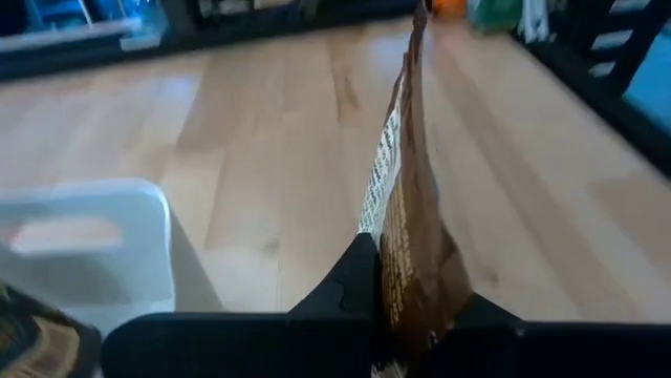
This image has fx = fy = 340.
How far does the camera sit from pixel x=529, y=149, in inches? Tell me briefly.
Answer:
9.1 inches from the camera.
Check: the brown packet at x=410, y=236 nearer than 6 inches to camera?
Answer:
yes
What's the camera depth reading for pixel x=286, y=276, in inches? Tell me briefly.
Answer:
Looks like 7.3 inches.
